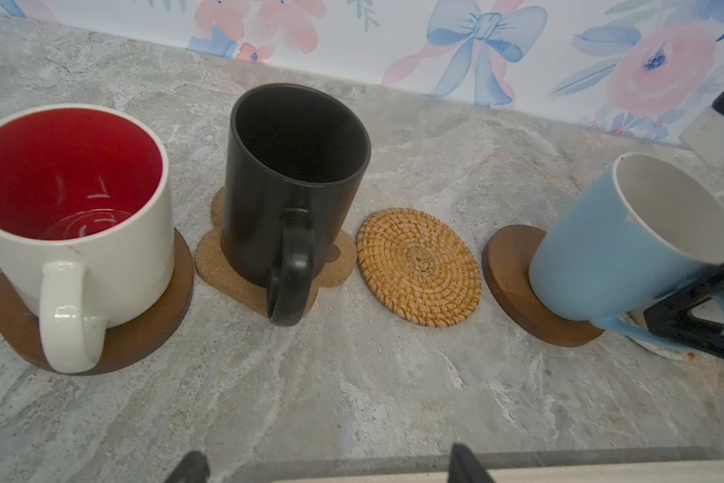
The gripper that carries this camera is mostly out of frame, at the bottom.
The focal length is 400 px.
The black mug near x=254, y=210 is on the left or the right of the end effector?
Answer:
left
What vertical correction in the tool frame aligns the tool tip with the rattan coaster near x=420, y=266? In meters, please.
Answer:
0.072 meters down
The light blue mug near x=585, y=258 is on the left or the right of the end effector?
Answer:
right
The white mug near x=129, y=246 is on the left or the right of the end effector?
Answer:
left
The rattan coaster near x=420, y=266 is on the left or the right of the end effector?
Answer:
right
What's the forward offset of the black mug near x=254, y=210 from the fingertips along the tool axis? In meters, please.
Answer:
0.144 meters
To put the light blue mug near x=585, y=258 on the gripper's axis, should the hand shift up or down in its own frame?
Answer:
down
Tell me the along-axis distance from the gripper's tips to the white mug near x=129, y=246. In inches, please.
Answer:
3.9 inches
